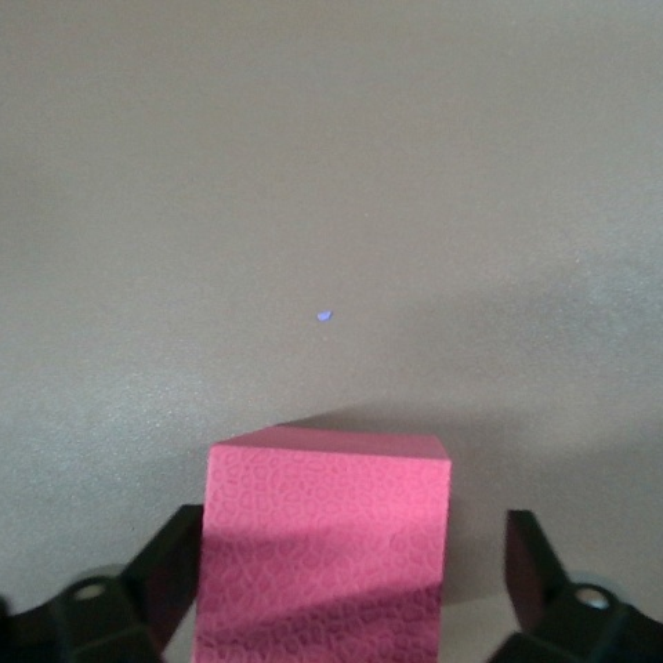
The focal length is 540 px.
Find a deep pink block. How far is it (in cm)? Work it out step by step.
Pixel: (323, 521)
Edge pixels: (203, 542), (443, 558)
Size in the image = sqrt((443 - 203)^2 + (558 - 542)^2) = 241 px
True size ≈ 5.8 cm
Distance from the camera = focal length * true size / size in the image = 540 * 5.8 / 241 = 13.0 cm
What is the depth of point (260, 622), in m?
0.127
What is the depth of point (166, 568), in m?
0.124
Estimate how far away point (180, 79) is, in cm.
19.9
